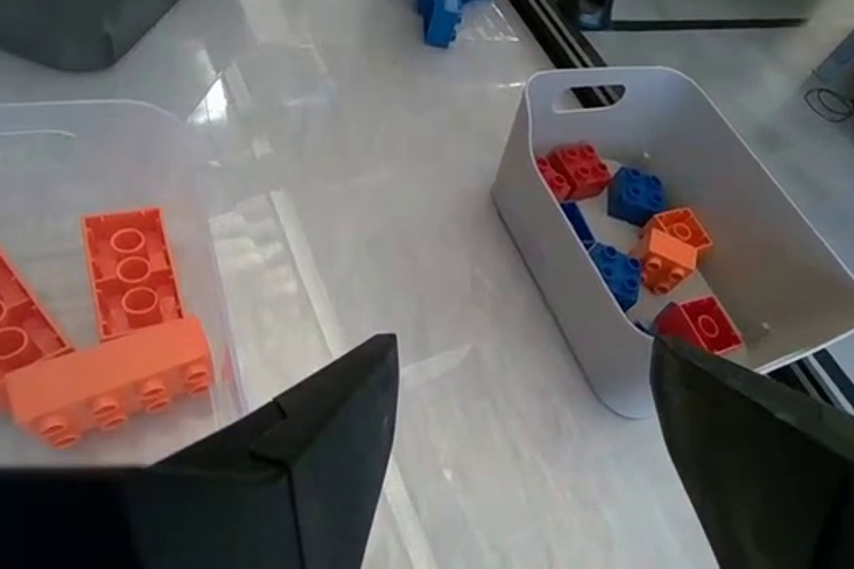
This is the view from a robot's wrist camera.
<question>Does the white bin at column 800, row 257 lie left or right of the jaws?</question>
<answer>right</answer>
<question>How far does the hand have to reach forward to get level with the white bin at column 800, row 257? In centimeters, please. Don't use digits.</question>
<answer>twenty centimetres</answer>
